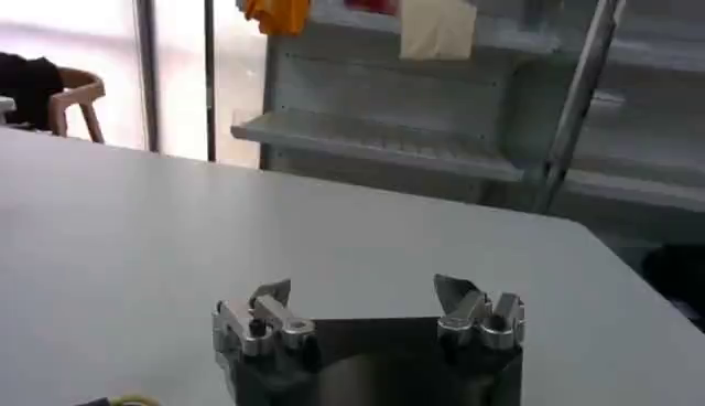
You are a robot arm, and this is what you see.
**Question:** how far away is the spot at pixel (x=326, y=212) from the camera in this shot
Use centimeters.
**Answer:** About 48.2 centimeters.

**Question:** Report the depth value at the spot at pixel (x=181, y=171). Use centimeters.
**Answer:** About 55.5 centimeters.

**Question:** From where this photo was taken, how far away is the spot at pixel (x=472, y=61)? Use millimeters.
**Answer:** About 1327 millimeters.

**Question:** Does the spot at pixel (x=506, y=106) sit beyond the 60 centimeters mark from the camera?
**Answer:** Yes.

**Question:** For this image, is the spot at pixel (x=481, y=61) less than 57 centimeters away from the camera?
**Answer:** No.

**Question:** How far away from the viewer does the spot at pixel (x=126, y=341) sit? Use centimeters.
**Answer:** About 24.4 centimeters.

